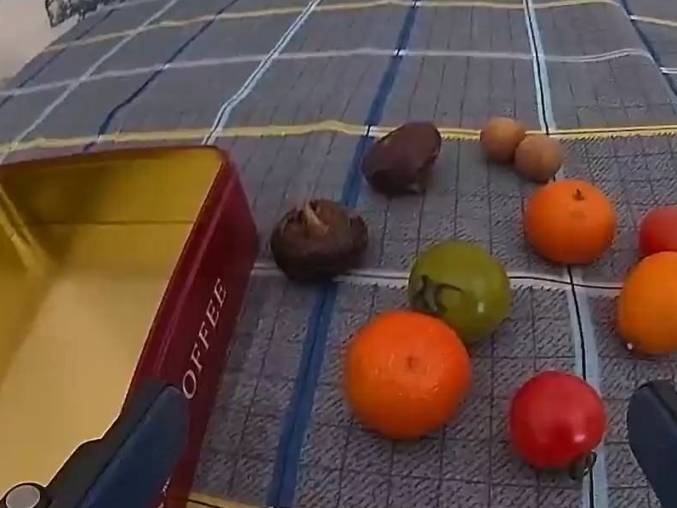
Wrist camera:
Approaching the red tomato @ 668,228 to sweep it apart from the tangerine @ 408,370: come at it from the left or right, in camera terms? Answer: left
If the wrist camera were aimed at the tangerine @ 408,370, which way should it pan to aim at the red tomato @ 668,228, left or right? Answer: right
